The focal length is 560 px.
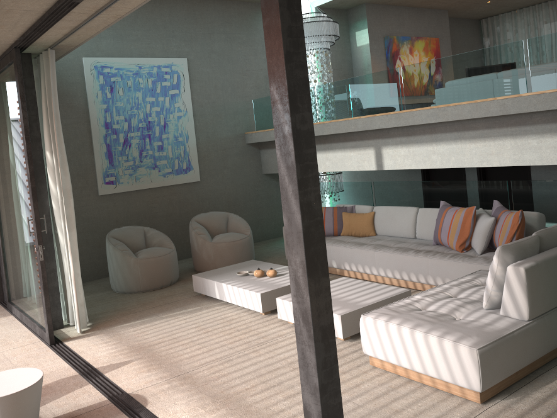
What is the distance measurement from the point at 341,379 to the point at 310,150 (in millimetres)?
2337

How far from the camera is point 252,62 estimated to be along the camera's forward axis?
9.82 metres

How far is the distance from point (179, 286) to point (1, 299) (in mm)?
2433

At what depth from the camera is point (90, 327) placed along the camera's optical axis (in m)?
5.96

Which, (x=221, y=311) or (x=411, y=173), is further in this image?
(x=411, y=173)

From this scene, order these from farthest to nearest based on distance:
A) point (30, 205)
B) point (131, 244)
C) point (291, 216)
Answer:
point (131, 244) > point (30, 205) > point (291, 216)

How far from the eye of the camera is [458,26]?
44.1 ft

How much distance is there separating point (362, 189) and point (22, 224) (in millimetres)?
5020

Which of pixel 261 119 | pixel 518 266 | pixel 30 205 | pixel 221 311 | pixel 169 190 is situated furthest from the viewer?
pixel 261 119

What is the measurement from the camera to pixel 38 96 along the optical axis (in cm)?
598

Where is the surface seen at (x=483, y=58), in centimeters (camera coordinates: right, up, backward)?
(230, 168, -616)

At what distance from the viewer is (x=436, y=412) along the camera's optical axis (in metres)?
3.54

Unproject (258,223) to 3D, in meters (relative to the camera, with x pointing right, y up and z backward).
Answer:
(-0.35, -0.26, -10.02)

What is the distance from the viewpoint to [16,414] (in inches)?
140

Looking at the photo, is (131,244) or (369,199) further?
(369,199)

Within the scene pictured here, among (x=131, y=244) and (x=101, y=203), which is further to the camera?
(x=101, y=203)

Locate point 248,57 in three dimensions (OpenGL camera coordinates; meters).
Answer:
(-0.53, 2.71, -9.77)

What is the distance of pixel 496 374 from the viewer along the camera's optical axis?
140 inches

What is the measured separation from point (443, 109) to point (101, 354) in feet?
14.8

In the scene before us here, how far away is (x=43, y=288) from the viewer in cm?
544

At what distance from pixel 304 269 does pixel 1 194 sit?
216 inches

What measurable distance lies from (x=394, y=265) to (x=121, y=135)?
461 cm

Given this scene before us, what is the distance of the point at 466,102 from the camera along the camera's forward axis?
20.3ft
